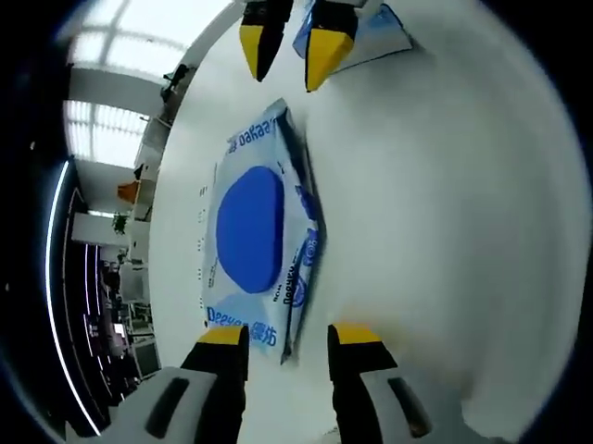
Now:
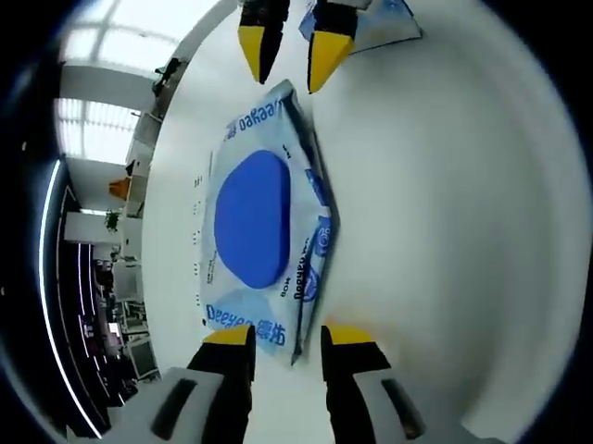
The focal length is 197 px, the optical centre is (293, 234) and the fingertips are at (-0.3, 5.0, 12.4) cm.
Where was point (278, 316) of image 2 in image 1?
[270, 319]
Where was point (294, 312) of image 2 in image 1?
[284, 316]
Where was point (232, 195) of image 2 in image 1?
[232, 207]
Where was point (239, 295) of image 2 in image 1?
[237, 299]
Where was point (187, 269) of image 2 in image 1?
[191, 274]
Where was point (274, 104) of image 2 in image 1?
[270, 121]
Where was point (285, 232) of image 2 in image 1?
[278, 243]
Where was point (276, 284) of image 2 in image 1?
[270, 290]
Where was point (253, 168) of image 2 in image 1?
[251, 183]
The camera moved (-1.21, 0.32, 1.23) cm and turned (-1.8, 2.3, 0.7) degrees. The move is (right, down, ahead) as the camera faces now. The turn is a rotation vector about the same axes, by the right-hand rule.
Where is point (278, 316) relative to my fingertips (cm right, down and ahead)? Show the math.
Same point in image 1: (270, 319)
Lens distortion: small
With the camera's turn undone = (270, 319) rotated by (1.8, -2.3, -0.7) degrees = (263, 313)
Shift in x = 263 - 278 = -15 px
Pixels from centre = 263 - 293 = -30 px
Depth = (focal length * move right - pixels from centre * move ahead) / shift = (197 * (-1.21) - (-30) * 1.23) / (-15) = (-238.37 - (-36.9)) / (-15) = -201.47 / (-15) = 13.4 cm
Right of the camera ≈ -1.1 cm
Down from the camera ≈ 5.9 cm
Offset = (right, down, depth) - fingertips = (-1.1, 5.9, 13.4) - (-0.3, 5.0, 12.4) = (-0.8, 0.9, 1.0) cm
Would closing now pinch that exact spot? maybe
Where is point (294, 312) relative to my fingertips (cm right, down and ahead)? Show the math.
Same point in image 1: (284, 316)
Lens distortion: small
With the camera's turn undone = (284, 316) rotated by (1.8, -2.3, -0.7) degrees = (277, 309)
Shift in x = 277 - 294 = -17 px
Pixels from centre = 277 - 293 = -16 px
Depth = (focal length * move right - pixels from centre * move ahead) / shift = (197 * (-1.21) - (-16) * 1.23) / (-17) = (-238.37 - (-19.68)) / (-17) = -218.69 / (-17) = 12.9 cm
Right of the camera ≈ 0.1 cm
Down from the camera ≈ 5.3 cm
Offset = (right, down, depth) - fingertips = (0.1, 5.3, 12.9) - (-0.3, 5.0, 12.4) = (0.4, 0.3, 0.5) cm
Would closing now pinch that exact spot? yes
